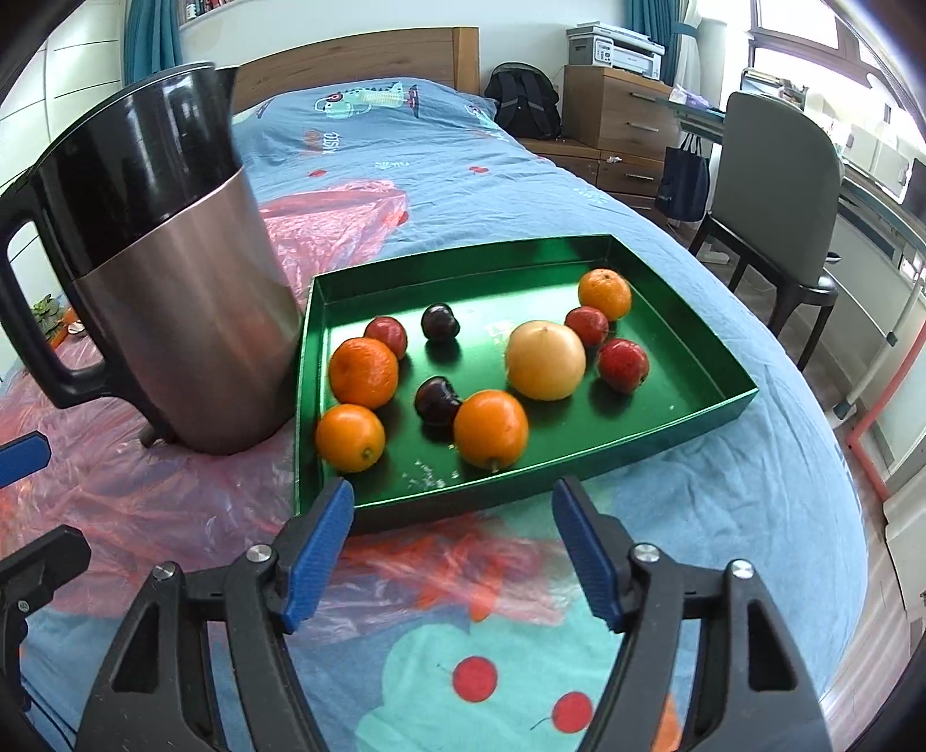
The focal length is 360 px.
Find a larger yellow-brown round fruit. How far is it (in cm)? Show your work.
Pixel: (544, 356)
Opposite edges: (505, 360), (585, 360)
Span in the image = 585 - 505 = 80 px
True span ≈ 4.9 cm
Depth = focal length · true span / span in the image = 360 · 4.9 / 80 = 22.1 cm
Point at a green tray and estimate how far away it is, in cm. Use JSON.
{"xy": [499, 286], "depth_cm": 30.9}
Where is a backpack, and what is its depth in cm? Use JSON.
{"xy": [525, 98], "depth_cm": 117.5}
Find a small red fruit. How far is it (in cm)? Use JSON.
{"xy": [622, 361], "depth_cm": 20.7}
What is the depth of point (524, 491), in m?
0.175
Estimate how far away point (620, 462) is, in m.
0.184
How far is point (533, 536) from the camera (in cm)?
16.6
